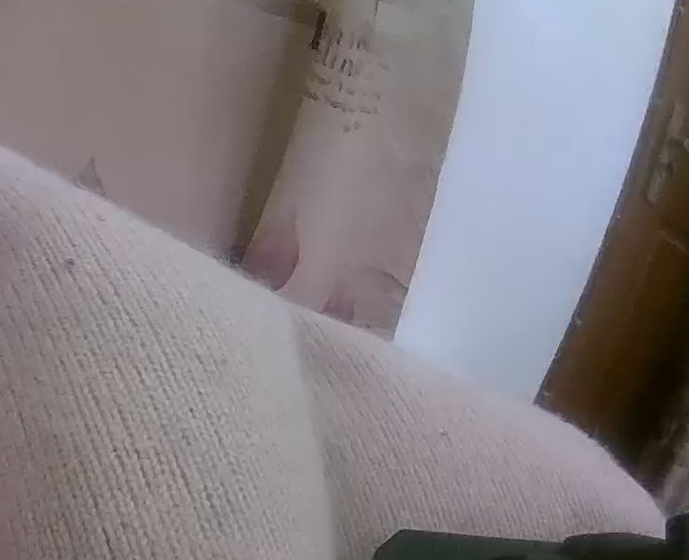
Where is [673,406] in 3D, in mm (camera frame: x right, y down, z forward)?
(719, 229, 1363)

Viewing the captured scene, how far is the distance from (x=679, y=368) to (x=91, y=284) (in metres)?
1.46

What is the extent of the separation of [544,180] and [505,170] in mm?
89

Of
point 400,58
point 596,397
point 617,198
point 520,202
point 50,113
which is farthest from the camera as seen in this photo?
point 596,397

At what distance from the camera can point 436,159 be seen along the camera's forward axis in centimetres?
77.2

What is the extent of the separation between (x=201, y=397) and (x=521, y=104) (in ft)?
2.69

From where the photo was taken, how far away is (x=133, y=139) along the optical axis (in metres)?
0.56

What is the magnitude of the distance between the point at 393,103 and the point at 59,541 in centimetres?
65.9

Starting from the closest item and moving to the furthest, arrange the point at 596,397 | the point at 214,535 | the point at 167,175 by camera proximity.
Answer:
the point at 214,535, the point at 167,175, the point at 596,397

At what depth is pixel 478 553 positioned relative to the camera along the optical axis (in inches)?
5.65

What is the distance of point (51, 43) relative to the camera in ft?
1.58

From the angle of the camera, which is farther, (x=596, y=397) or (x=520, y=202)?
(x=596, y=397)

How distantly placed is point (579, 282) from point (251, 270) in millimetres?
629

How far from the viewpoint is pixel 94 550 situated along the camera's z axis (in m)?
0.09

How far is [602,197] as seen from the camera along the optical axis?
1.03 m

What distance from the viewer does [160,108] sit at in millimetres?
561

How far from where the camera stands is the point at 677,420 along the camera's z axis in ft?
4.44

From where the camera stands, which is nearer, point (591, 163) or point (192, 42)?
point (192, 42)

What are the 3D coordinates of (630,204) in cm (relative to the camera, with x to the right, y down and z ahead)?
(46.9, -13.7, 106.8)

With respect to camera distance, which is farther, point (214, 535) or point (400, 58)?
point (400, 58)

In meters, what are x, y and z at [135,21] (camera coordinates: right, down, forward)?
(-0.155, -0.214, 0.519)

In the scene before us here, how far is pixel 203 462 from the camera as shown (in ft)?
0.34

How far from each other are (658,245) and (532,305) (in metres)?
0.35
